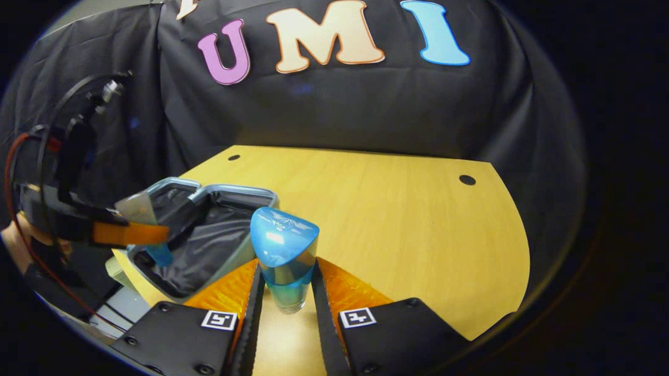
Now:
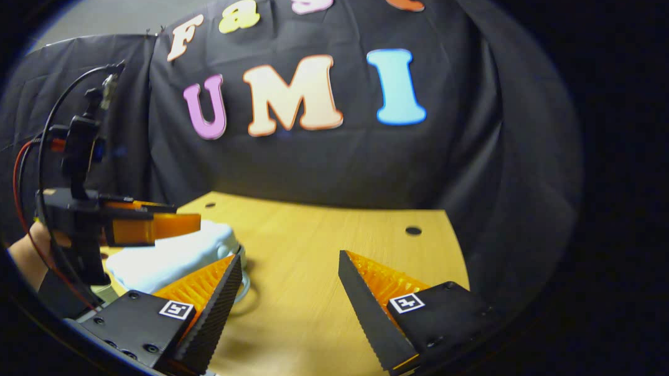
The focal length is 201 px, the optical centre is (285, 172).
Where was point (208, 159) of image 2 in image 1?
[229, 108]
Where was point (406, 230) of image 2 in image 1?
[460, 177]
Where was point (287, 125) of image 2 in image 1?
[322, 61]
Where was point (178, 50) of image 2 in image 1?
[187, 8]
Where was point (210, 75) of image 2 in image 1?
[227, 22]
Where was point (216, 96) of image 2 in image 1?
[237, 39]
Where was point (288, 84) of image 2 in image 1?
[319, 23]
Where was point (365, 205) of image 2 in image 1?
[411, 152]
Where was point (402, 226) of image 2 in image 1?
[455, 174]
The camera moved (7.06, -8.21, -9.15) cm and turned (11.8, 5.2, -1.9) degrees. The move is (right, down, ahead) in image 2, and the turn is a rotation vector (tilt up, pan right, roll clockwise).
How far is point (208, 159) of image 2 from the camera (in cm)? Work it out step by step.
Same point in image 1: (229, 108)
Lens distortion: too large to triangulate
Depth by eye ≈ 92.5 cm
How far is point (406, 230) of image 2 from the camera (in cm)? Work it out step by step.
Same point in image 1: (460, 177)
Lens distortion: too large to triangulate
Depth by eye ≈ 55.6 cm
